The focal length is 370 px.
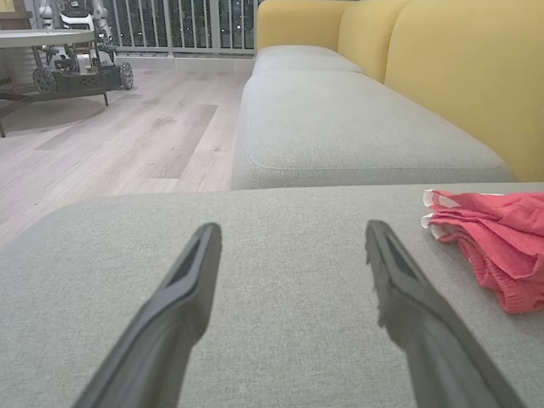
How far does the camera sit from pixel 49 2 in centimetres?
252.0

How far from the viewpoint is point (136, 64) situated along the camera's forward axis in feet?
12.690

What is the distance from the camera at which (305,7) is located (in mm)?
2705

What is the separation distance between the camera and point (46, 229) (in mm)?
442

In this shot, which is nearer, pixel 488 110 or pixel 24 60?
pixel 488 110

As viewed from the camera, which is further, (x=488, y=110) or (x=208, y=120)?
(x=208, y=120)

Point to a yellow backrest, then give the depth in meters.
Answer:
[524,65], 0.732 meters

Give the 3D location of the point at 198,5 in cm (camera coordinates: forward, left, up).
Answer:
(375.5, 75.0, 203.8)

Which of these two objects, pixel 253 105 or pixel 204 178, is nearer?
pixel 253 105

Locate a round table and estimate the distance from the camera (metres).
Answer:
(6,40), 1.802 metres

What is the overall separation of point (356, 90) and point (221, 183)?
60.8 centimetres

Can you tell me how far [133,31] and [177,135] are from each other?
102.34 inches

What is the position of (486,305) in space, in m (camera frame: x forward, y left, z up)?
(0.291, -0.177, -0.084)

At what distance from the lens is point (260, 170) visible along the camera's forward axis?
69.3cm

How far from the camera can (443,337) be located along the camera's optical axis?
6.6 cm

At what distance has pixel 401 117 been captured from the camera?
888mm

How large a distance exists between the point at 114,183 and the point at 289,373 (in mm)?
1337

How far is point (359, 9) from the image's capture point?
2.170 m

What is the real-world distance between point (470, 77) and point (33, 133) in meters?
2.046
